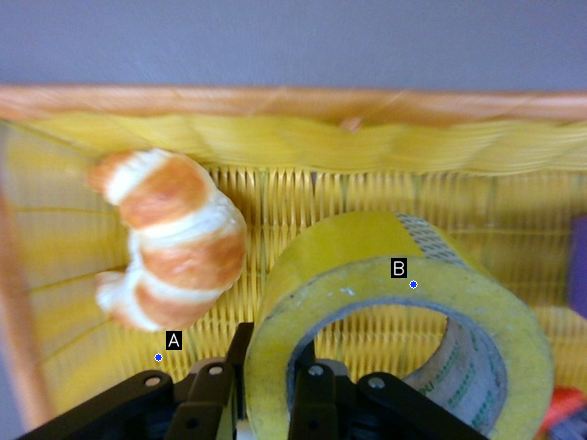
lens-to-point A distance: 23.3 cm.
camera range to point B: 10.9 cm.
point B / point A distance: 19.0 cm.
